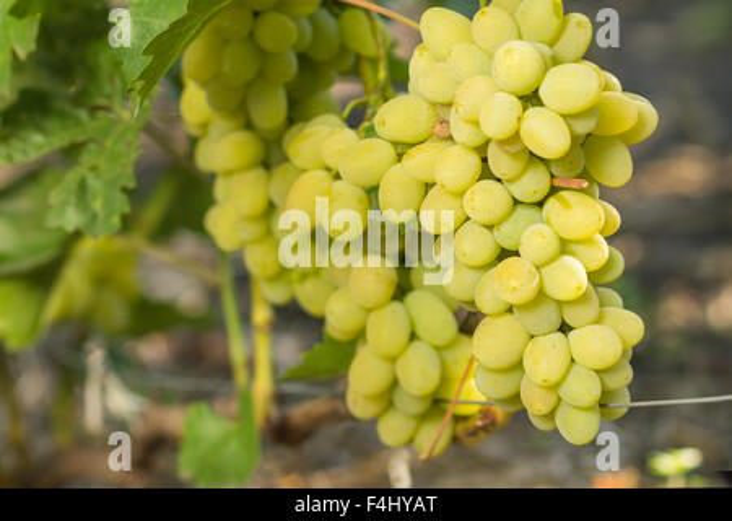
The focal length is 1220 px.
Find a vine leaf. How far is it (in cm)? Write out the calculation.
Position in the image: (98, 183)
Edge pixels: (72, 230), (129, 121)
Span in the image = √((129 − 72)² + (230 − 121)²) = 123 px
Actual span ≈ 5.6 cm
Distance from the camera = focal length × actual span ÷ span in the image = 1220 × 5.6 ÷ 123 = 55.5 cm
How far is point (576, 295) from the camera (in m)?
0.44
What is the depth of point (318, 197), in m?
0.50
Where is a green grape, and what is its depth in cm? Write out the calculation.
Position in the image: (570, 88)
Edge pixels: (539, 95), (601, 83)
Span in the image = √((601 − 539)² + (95 − 83)²) = 63 px
Actual span ≈ 2.2 cm
Distance from the camera = focal length × actual span ÷ span in the image = 1220 × 2.2 ÷ 63 = 42.6 cm
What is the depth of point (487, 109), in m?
0.43
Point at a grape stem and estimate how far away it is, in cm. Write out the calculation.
Position in the image: (449, 409)
Edge pixels: (423, 459), (474, 359)
Span in the image = √((474 − 423)² + (459 − 359)²) = 112 px
Actual span ≈ 4.7 cm
Distance from the camera = focal length × actual span ÷ span in the image = 1220 × 4.7 ÷ 112 = 51.2 cm
